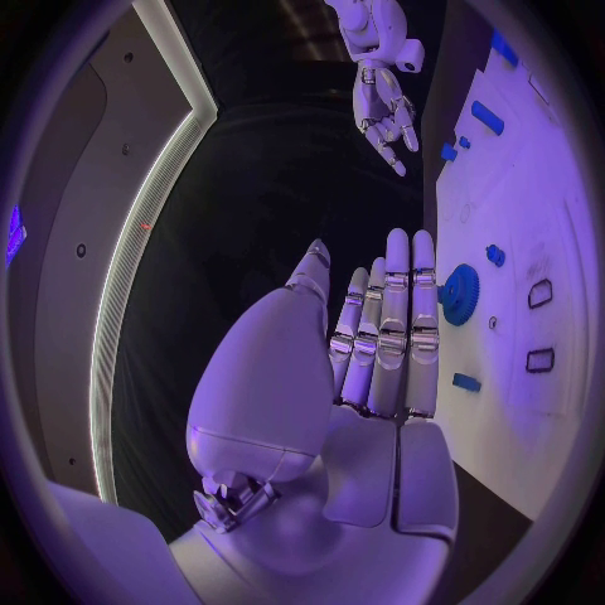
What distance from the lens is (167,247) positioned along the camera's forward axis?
2.750 ft

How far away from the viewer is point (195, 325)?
70.5cm

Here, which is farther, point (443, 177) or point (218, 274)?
point (218, 274)

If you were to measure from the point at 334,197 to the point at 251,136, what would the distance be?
685 millimetres

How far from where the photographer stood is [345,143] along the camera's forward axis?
703mm

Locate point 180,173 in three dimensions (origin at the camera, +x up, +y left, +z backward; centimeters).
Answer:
(79.8, 95.4, -96.1)

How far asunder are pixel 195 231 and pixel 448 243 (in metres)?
1.042

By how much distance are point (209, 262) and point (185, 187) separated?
2.043 ft

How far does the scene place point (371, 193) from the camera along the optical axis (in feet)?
2.096

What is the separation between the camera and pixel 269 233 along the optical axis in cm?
69.8

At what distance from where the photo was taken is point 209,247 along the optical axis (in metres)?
0.757

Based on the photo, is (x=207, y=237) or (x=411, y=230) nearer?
(x=411, y=230)

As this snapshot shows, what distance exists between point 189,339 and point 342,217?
2.656 ft

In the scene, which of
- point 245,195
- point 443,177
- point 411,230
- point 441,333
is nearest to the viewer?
point 441,333

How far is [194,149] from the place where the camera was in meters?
0.989

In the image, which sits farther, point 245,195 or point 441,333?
point 245,195

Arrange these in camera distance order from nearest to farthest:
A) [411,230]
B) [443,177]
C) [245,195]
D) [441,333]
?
[441,333] < [443,177] < [411,230] < [245,195]

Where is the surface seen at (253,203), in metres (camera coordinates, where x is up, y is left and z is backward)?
(0.380, 0.246, -0.743)

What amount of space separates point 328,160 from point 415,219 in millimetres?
447

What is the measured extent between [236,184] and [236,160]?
0.175 meters

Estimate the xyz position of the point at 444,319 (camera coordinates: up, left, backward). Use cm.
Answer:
(-1.7, -19.0, -19.2)

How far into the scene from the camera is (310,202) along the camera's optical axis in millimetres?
684

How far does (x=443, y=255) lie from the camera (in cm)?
21.8
